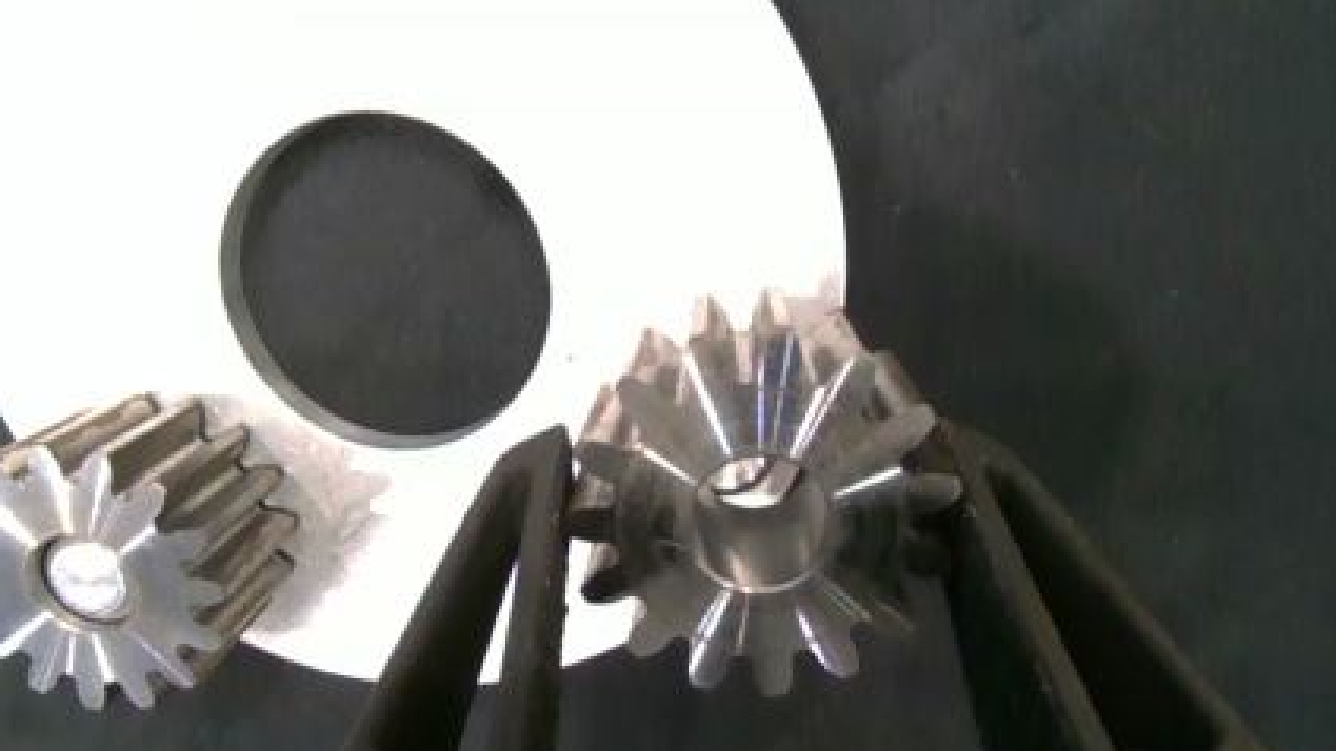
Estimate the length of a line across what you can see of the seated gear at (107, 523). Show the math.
Real size: about 4.1 cm
Edge pixels: (64, 424), (180, 687)
Size in the image = sqrt((180 - 64)^2 + (687 - 424)^2) = 287 px
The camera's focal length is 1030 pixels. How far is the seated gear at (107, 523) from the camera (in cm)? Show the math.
Distance = focal length * real size / size in the image = 1030 * 4.1 / 287 = 14.7 cm
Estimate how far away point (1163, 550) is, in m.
0.169
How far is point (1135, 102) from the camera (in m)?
0.145
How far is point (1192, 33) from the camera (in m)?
0.141
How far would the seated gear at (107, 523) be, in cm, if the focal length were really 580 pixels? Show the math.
Distance = focal length * real size / size in the image = 580 * 4.1 / 287 = 8.3 cm
